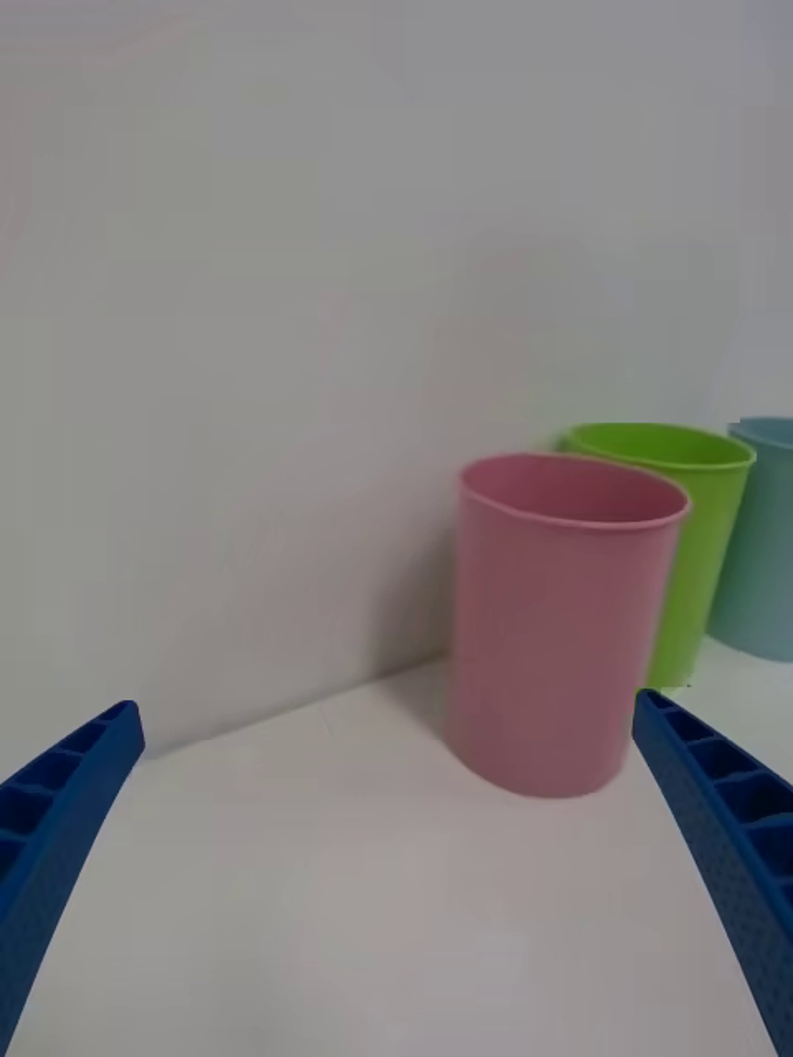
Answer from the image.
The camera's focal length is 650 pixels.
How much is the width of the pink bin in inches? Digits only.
5.6
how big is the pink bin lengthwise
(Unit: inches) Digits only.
10.4
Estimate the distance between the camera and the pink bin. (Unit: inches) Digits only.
16.7
